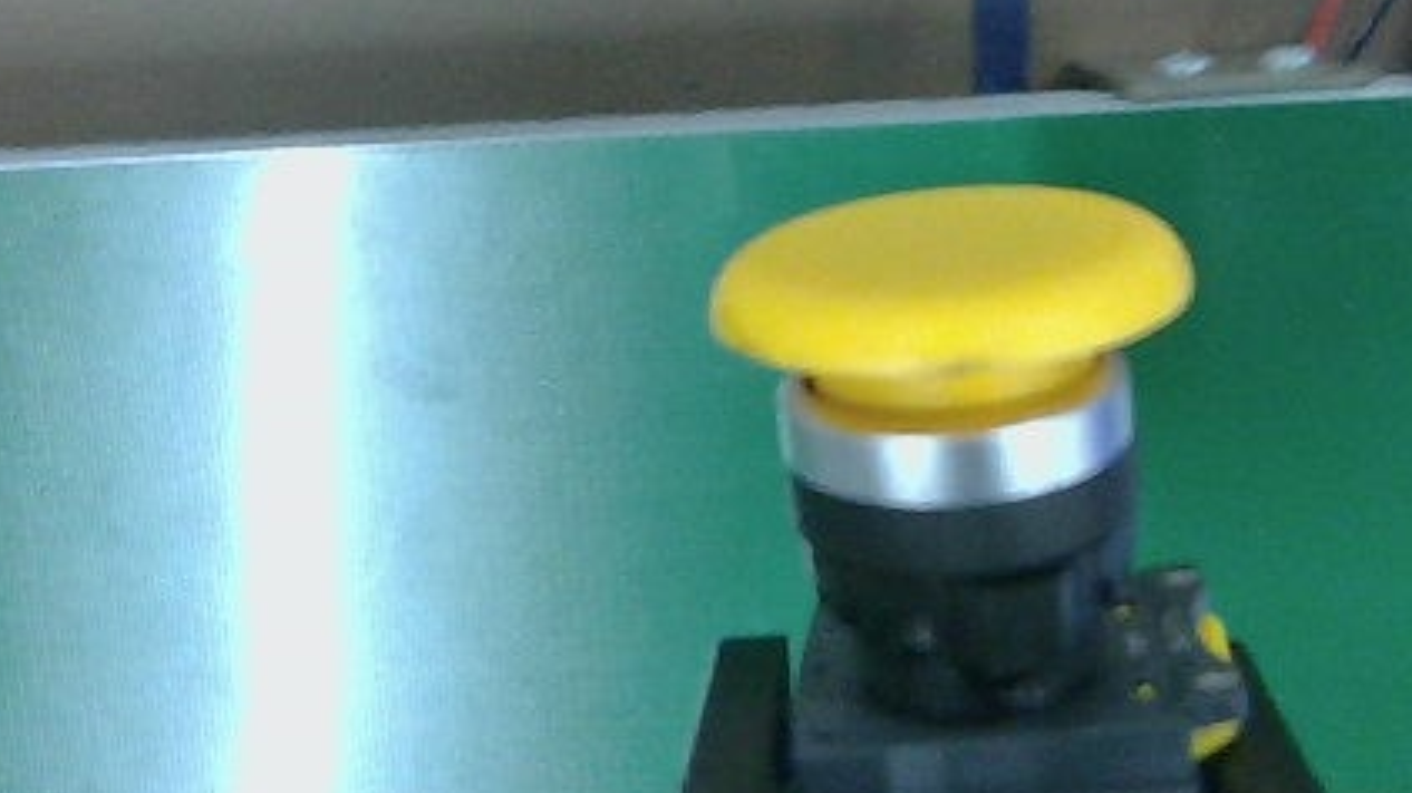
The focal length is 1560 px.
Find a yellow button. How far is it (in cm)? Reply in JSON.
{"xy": [918, 306], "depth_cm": 12.4}
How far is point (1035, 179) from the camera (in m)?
0.213
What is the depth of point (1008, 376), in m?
0.127
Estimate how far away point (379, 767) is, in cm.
23.0
